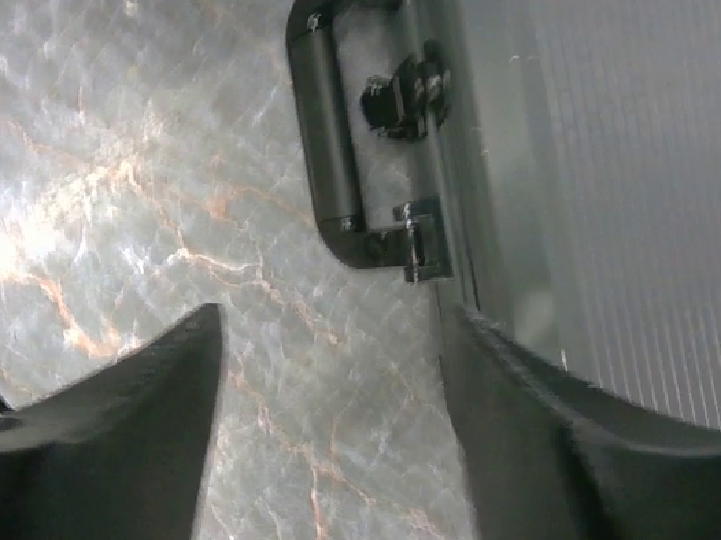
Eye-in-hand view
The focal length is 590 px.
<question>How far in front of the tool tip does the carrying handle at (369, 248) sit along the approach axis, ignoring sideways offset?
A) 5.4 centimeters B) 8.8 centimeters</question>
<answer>B</answer>
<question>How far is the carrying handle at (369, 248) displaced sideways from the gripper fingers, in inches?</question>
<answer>Right: 0.6 inches</answer>
